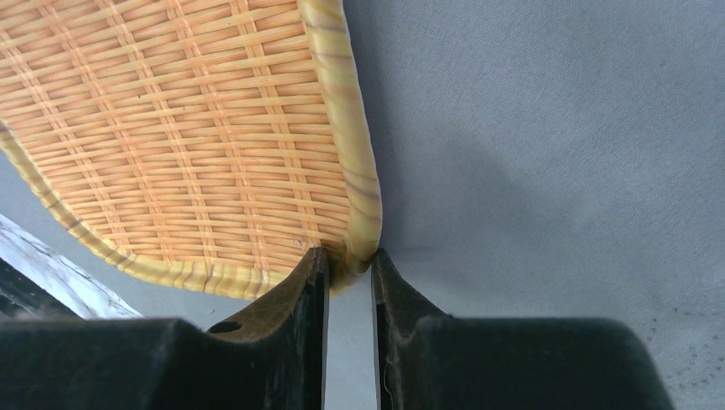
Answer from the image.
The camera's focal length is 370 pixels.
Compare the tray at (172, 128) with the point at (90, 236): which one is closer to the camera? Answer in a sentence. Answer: Of the tray at (172, 128) and the point at (90, 236), the lower depth value goes to the tray at (172, 128).
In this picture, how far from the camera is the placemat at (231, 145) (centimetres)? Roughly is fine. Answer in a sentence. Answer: The camera sees the placemat at (231, 145) at a depth of 15 centimetres.
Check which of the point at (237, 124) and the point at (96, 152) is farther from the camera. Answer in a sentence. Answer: Depth comparison of the point at (237, 124) and the point at (96, 152): the farther is the point at (96, 152).
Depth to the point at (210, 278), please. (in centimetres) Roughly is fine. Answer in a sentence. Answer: Measured from the camera, the point at (210, 278) is 18 centimetres away.
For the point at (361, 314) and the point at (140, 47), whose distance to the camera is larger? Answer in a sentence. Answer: From the camera's viewpoint, the farther of the point at (361, 314) and the point at (140, 47) is the point at (361, 314).
